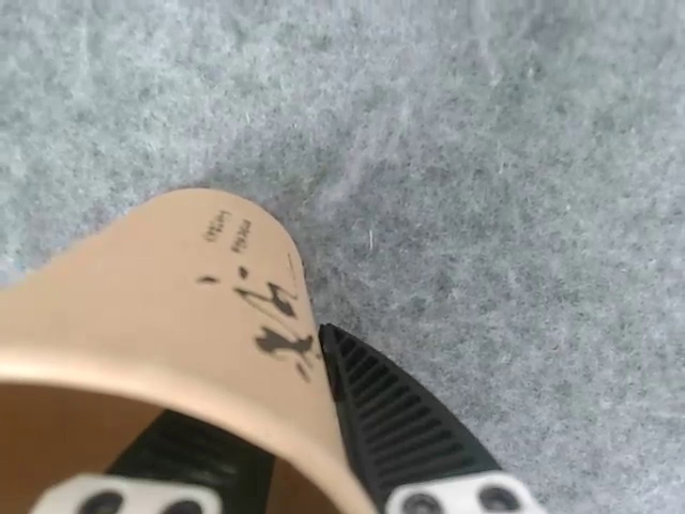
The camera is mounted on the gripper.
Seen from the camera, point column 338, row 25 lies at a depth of 13.5 centimeters.
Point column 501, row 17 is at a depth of 13.8 centimeters.
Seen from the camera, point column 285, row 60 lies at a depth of 13.4 centimeters.
